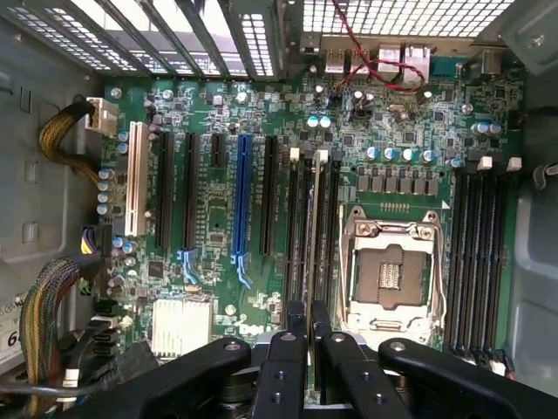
distance from pixel <232, 147> to pixel <98, 223> (metres) ... 0.126
CPU socket pixel ... <389, 274>
3D distance between pixel <346, 313> and pixel <199, 125> (metres) ... 0.183
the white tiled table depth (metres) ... Not visible
